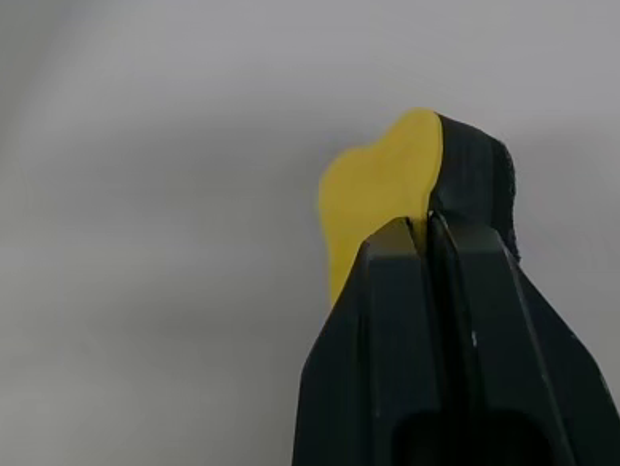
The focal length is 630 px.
Between pixel x=367, y=190 and pixel x=470, y=288, the greater distance from the camera belongs to pixel x=367, y=190.
The camera is separated from pixel x=494, y=267 by 0.072 m.
A straight line from pixel x=378, y=343 to pixel x=472, y=404 would be 0.011 m long.
In the real scene, pixel x=470, y=288 and pixel x=494, y=267 are separated by 0.005 m, point to point.
